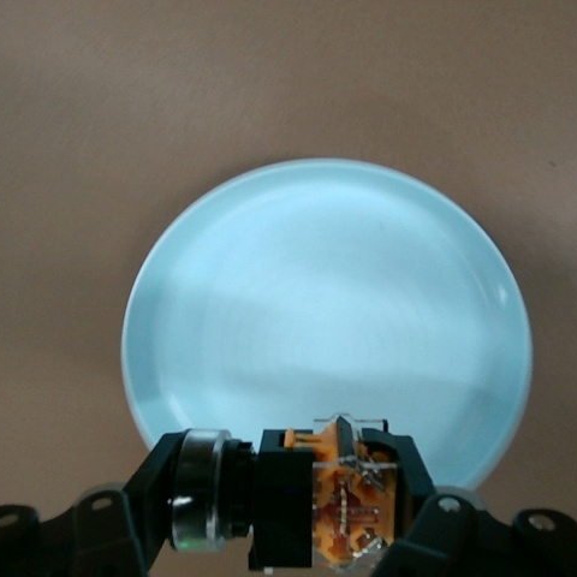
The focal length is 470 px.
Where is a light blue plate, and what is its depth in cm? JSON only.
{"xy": [319, 289], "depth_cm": 21.9}
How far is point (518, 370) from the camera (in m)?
0.214
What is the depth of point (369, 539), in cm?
12.8
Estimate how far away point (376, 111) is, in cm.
20.4
